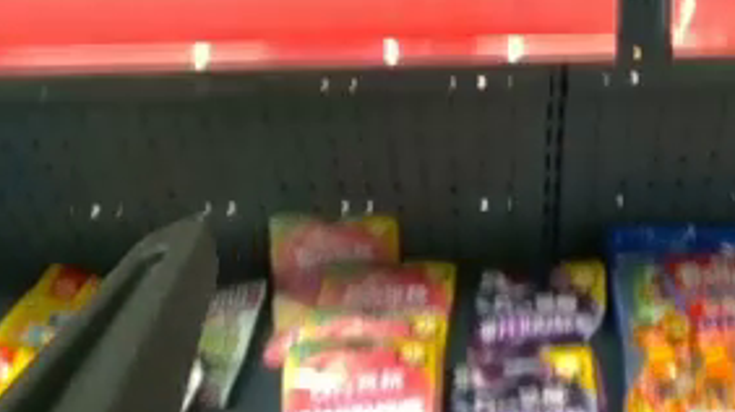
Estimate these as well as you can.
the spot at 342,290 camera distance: 28.6 inches.
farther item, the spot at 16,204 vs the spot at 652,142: The spot at 16,204.
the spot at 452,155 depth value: 27.7 inches.
